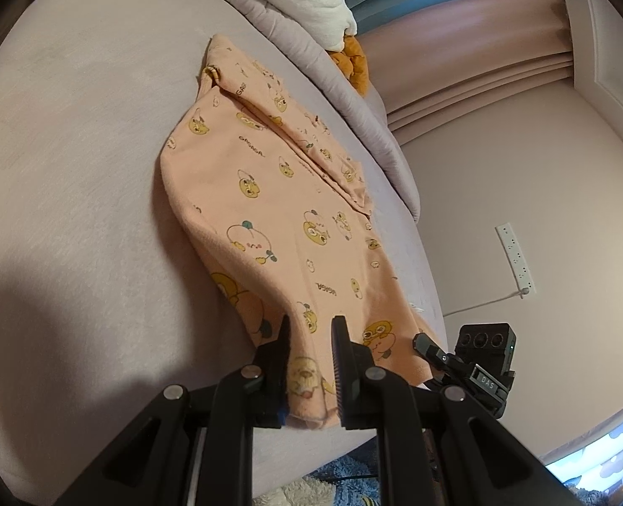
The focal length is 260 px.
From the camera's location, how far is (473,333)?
19.6cm

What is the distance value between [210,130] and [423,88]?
1.52m

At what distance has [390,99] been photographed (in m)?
1.27

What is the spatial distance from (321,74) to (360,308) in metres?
0.53

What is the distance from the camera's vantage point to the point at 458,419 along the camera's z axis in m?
0.05

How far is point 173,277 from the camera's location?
110 millimetres

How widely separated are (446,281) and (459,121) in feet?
3.39

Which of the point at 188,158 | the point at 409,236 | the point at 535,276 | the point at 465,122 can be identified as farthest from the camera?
the point at 465,122

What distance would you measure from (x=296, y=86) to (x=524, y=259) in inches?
46.65

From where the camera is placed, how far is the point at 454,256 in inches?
44.25

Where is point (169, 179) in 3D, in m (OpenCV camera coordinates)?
(-0.078, -0.040, 0.121)

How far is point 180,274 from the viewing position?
113 mm

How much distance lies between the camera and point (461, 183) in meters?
1.20

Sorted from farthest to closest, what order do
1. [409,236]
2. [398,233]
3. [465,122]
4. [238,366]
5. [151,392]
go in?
1. [465,122]
2. [409,236]
3. [398,233]
4. [238,366]
5. [151,392]

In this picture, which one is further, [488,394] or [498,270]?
[498,270]

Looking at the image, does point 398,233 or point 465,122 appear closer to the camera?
point 398,233

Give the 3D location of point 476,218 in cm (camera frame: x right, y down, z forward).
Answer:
(82.8, -18.0, 110.2)

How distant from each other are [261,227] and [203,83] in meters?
0.15

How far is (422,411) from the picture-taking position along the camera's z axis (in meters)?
0.06

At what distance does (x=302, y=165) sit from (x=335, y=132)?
253mm

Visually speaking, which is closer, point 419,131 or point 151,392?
point 151,392

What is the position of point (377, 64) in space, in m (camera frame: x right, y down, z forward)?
(0.344, -1.013, 1.075)

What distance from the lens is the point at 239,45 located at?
11.07 inches
